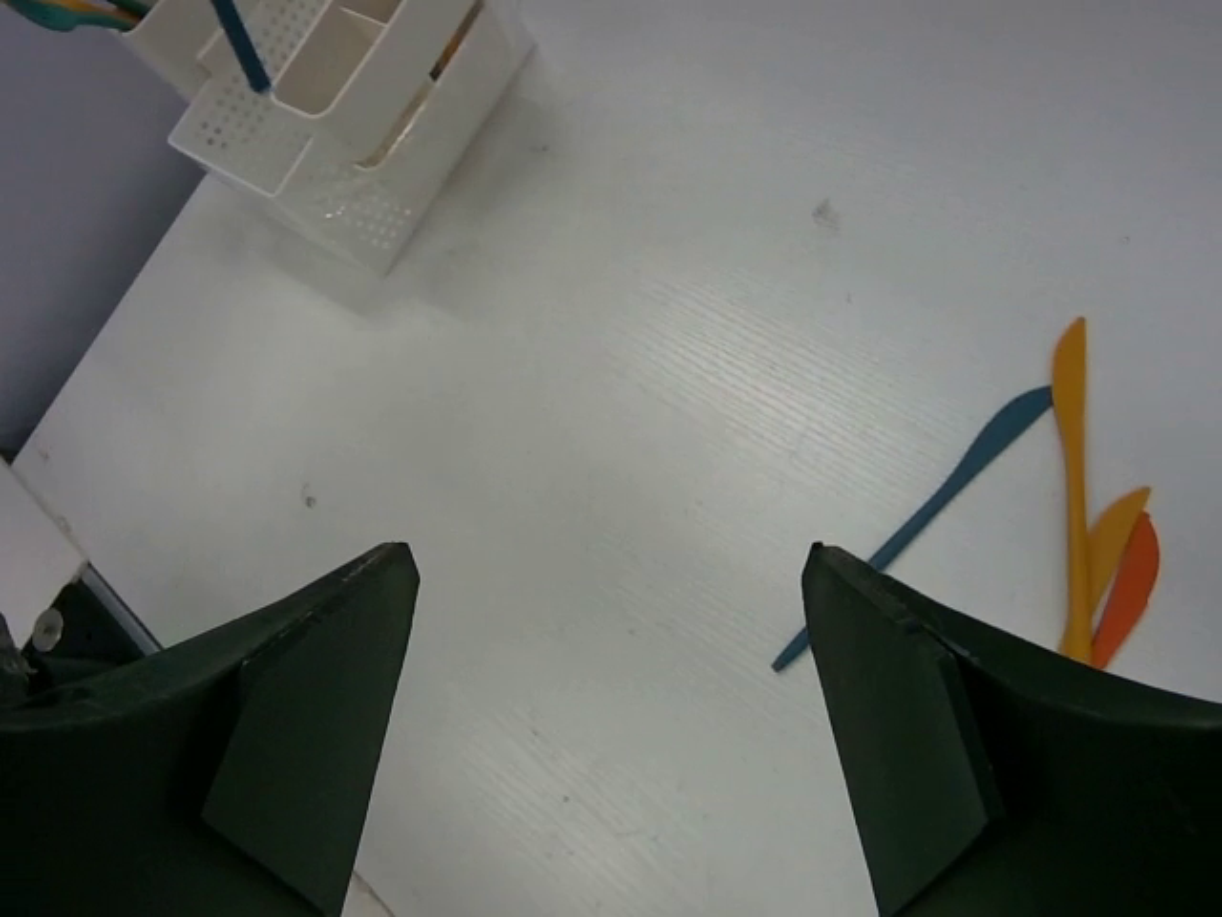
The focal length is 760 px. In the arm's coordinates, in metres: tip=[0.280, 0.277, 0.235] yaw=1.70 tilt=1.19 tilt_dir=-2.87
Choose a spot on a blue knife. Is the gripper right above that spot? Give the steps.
Blue knife: at (982, 451)
Where the gripper would land: (777, 638)
Error right in the image ≈ 0.100 m
Error up in the image ≈ 0.082 m
Image right, in the arm's axes = (cos(yaw), sin(yaw)) = (cos(1.70), sin(1.70)) = (-0.129, 0.992)
Image up, in the arm's axes = (-sin(yaw), cos(yaw)) = (-0.992, -0.129)
Move = error right · image right + error up · image up = 0.100 · (-0.129, 0.992) + 0.082 · (-0.992, -0.129) = (-0.094, 0.089) m
Target = tip + move = (0.280, 0.277) + (-0.094, 0.089) = (0.186, 0.366) m
Distance to move = √((-0.094)² + 0.089²) = 0.129 m
Lined up (within 0.02 m)? 0.129 ≥ 0.02, so no
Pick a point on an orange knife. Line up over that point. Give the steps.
Orange knife: at (1072, 449)
Where the gripper would land: (777, 638)
Error right in the image ≈ 0.136 m
Error up in the image ≈ 0.078 m
Image right, in the arm's axes = (cos(yaw), sin(yaw)) = (cos(1.70), sin(1.70)) = (-0.129, 0.992)
Image up, in the arm's axes = (-sin(yaw), cos(yaw)) = (-0.992, -0.129)
Move = error right · image right + error up · image up = 0.136 · (-0.129, 0.992) + 0.078 · (-0.992, -0.129) = (-0.095, 0.125) m
Target = tip + move = (0.280, 0.277) + (-0.095, 0.125) = (0.185, 0.402) m
Distance to move = √((-0.095)² + 0.125²) = 0.157 m
Lined up before the move (within 0.02 m)? 0.157 ≥ 0.02, so no
